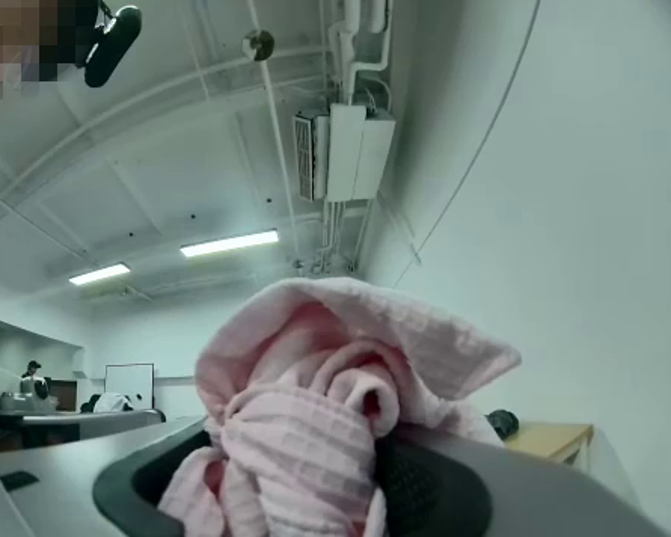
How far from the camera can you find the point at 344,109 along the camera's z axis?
1.59 m

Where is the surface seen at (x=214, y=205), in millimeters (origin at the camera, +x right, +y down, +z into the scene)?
(-1543, -873, 2718)

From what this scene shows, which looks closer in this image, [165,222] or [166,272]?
[165,222]

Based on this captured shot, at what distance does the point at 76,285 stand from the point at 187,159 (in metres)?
3.75

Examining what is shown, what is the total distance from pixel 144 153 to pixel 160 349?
313.8 cm

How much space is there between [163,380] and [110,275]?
6.499ft

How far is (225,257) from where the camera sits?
136.46 inches

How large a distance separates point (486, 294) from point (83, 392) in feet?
20.81

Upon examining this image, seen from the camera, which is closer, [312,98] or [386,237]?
[312,98]

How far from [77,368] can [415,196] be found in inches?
251.25

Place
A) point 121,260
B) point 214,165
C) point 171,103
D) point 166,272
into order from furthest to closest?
point 166,272
point 121,260
point 214,165
point 171,103

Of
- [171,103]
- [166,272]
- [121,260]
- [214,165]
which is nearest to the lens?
[171,103]

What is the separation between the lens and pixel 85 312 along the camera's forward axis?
290.0cm

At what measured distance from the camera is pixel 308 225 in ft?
10.74

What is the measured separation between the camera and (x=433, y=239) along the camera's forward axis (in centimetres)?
189.9

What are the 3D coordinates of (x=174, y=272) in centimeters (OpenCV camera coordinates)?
(-276.5, -0.9, 333.5)

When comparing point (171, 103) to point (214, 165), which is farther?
point (214, 165)

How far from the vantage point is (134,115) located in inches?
57.57

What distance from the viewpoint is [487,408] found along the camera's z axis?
1253mm

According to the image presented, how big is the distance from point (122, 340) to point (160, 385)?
1.26 meters

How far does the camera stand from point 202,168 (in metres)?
2.24

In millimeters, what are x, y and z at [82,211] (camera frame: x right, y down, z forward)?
(-3296, -941, 1919)

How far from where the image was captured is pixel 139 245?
2.65 metres
